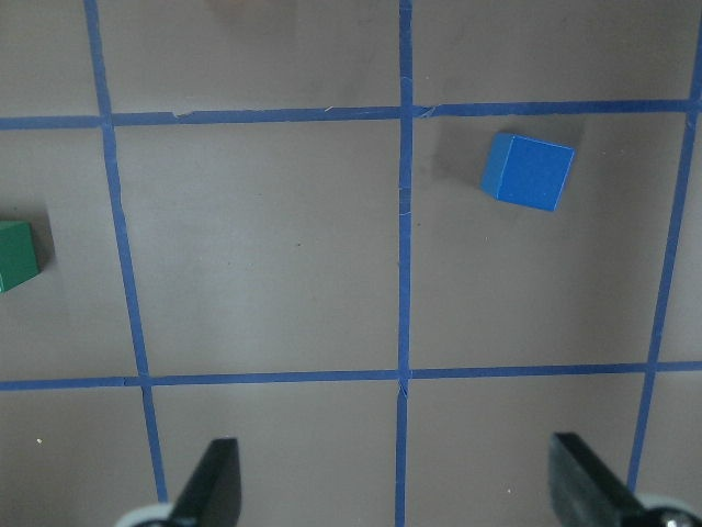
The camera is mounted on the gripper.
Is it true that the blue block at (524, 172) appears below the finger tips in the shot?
No
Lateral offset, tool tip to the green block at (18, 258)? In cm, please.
left by 29.3
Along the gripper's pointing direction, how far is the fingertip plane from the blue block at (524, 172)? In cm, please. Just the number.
23.5
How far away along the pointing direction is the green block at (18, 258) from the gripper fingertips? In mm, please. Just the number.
268
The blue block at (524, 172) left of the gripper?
No
